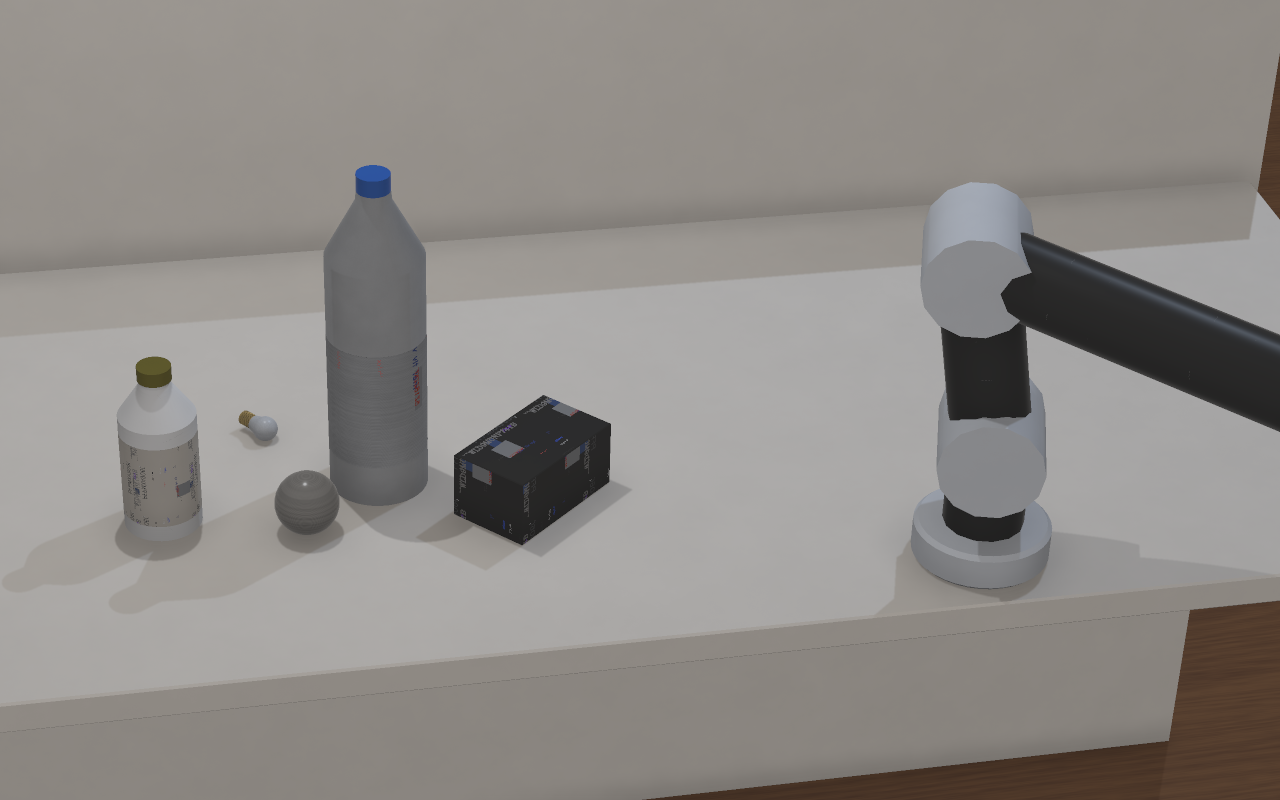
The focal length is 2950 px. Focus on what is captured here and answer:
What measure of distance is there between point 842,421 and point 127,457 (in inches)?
26.46

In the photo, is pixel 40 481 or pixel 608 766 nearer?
pixel 40 481

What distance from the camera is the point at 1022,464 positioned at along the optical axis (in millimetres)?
2486

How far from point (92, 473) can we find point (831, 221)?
85.8 cm

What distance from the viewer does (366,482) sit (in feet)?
8.58

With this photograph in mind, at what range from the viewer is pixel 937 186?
312.3cm

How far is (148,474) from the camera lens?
2535mm

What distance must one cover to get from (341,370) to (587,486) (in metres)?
0.25

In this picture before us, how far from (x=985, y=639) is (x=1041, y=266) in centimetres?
115.7

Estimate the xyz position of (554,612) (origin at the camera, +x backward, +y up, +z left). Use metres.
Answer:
(-2.503, -0.180, 0.072)

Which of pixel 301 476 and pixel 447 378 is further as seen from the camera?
pixel 447 378

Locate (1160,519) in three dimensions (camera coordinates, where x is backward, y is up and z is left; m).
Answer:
(-2.648, -0.107, -0.467)

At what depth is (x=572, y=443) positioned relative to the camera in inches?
102.62

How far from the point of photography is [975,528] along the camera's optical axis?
8.344ft

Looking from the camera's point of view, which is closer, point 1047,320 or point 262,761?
point 1047,320

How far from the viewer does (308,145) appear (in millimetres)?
2946

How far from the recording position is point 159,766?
3.32 metres
